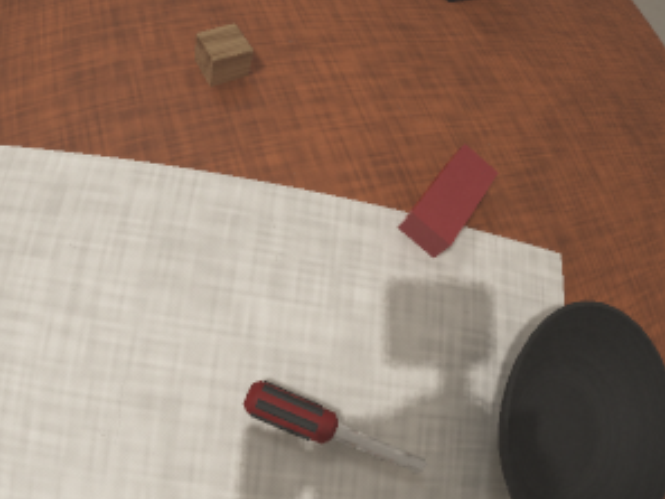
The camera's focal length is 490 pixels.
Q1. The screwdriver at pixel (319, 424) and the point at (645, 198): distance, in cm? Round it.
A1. 37 cm

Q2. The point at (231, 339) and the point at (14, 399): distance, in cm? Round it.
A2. 12 cm

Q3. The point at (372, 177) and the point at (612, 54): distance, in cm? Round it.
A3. 38 cm

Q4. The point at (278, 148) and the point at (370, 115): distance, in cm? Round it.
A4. 7 cm

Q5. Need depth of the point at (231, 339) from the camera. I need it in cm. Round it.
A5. 24 cm

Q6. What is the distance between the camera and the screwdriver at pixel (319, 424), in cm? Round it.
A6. 22 cm

